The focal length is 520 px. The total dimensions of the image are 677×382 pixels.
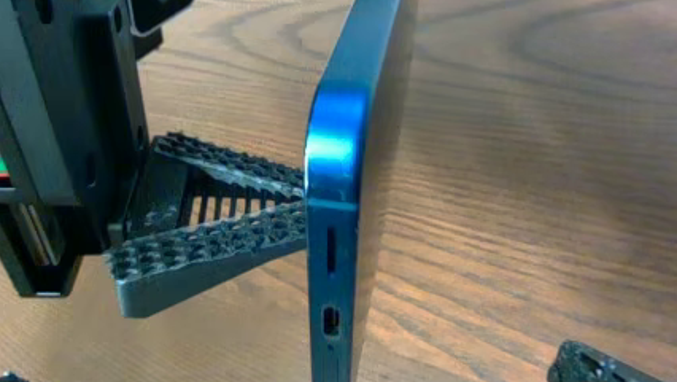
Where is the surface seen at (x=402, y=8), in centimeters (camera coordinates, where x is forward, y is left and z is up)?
(9.8, -1.1, 3.3)

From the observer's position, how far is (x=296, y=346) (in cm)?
35.0

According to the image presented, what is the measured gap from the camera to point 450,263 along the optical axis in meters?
0.344

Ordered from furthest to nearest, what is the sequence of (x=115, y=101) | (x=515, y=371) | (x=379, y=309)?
(x=379, y=309), (x=515, y=371), (x=115, y=101)

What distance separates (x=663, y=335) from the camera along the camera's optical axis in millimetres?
289

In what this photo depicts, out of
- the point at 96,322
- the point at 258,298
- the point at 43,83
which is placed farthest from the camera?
the point at 96,322

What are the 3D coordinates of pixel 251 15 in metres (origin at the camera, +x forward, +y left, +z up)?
(0.546, 0.093, 0.185)

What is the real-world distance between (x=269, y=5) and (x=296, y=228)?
0.448 metres

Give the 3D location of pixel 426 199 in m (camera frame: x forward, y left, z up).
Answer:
(0.373, -0.060, -0.007)

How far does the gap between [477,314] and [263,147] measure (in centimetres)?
22.7

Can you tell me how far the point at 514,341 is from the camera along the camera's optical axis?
1.016 ft

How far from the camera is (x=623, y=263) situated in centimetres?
31.3

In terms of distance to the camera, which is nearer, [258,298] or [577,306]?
[577,306]

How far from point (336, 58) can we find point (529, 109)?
0.338 metres

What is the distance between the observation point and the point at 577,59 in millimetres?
389

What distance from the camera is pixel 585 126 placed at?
0.362 m

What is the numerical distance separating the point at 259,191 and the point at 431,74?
11.46 inches

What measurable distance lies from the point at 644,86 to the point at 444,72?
0.433ft

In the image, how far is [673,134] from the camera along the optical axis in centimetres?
34.2

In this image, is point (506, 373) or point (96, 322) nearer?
point (506, 373)

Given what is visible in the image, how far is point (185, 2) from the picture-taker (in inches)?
7.98

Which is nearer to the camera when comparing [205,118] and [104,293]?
[104,293]

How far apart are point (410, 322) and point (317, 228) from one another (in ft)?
0.917
